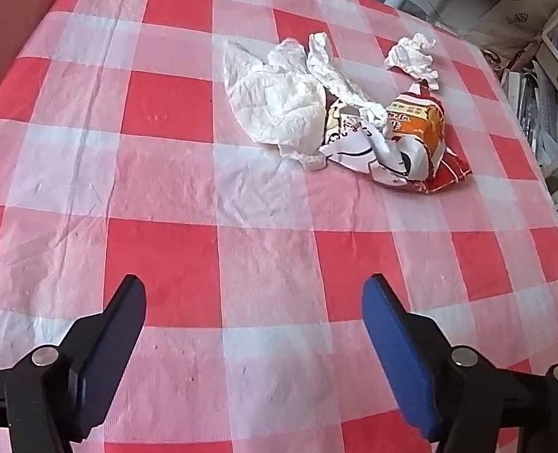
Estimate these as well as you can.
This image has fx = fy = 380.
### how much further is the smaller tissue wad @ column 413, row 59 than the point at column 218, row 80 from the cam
around 8.1 centimetres

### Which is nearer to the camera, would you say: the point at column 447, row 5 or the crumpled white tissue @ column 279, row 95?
the crumpled white tissue @ column 279, row 95

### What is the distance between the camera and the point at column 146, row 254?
around 17.4 centimetres

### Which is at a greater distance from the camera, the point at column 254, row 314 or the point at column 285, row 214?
the point at column 285, row 214

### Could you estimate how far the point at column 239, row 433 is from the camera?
around 15.2 centimetres

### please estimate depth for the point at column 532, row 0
around 66.4 centimetres

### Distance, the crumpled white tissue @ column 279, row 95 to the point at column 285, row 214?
around 8.8 centimetres

